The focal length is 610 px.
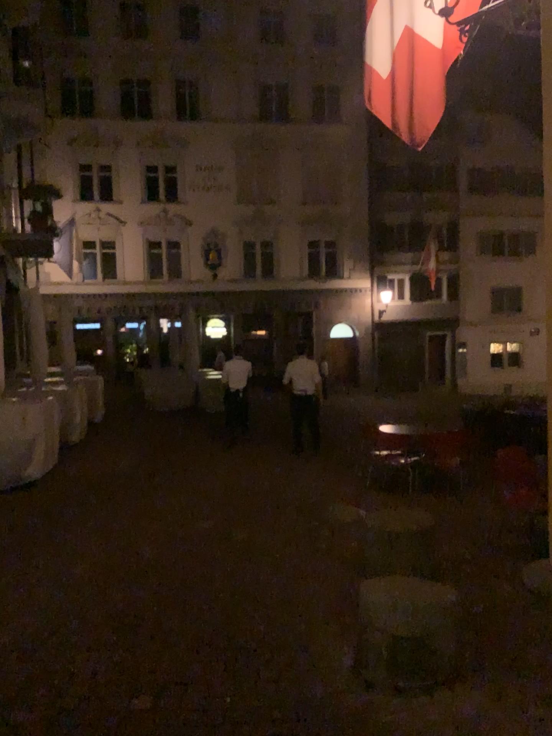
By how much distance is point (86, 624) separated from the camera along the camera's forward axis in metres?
3.51

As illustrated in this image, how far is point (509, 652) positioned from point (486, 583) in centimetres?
92

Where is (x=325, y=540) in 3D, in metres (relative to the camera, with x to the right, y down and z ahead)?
(0.39, 1.42, 4.84)

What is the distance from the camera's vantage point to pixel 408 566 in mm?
4051

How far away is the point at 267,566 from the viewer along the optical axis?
440 cm

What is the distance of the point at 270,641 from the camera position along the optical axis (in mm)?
3371

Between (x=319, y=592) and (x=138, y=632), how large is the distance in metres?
1.20

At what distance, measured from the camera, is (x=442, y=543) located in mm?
4539

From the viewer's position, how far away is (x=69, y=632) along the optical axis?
3.40 meters

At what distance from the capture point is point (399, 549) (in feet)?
13.8

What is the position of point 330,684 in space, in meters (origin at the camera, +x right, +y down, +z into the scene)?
(0.27, 1.55, 2.94)

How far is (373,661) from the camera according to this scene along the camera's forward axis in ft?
9.51

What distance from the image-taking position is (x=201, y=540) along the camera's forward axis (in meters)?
4.83

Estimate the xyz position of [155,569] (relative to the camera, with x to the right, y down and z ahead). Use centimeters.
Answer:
(-84, 146, 429)
